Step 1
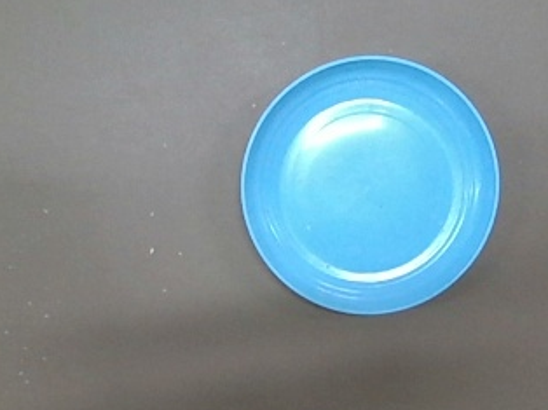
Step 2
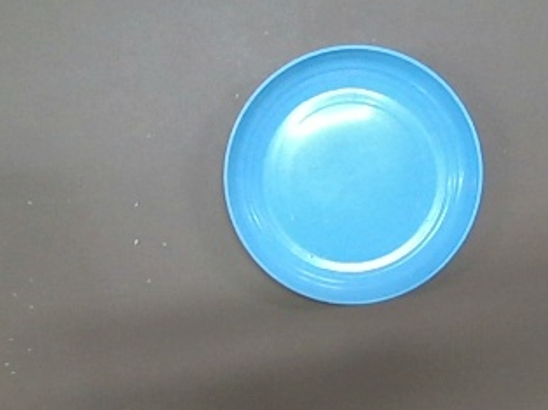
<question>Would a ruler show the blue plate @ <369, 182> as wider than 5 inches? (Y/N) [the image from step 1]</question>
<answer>Y</answer>
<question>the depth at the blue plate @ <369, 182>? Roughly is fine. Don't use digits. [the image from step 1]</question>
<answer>twenty-one inches</answer>
